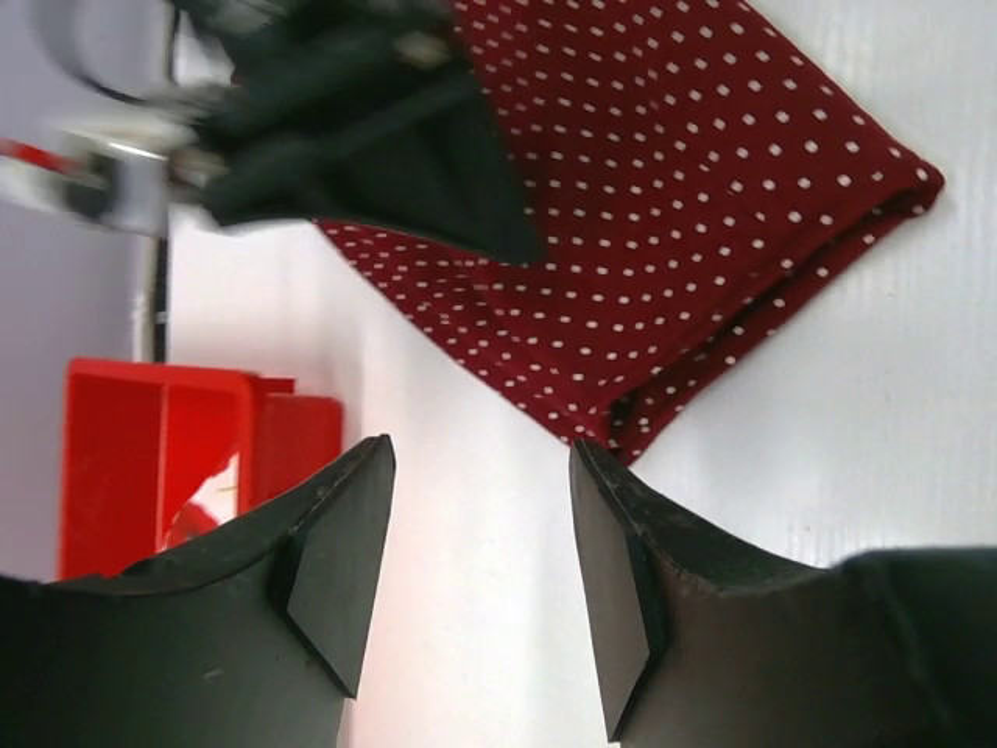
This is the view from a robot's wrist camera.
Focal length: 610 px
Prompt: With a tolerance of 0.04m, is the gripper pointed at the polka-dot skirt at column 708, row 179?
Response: no

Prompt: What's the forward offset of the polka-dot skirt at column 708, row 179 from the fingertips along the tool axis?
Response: Ignoring sideways offset, the polka-dot skirt at column 708, row 179 is ahead of the fingertips along the gripper's axis by 0.139m.

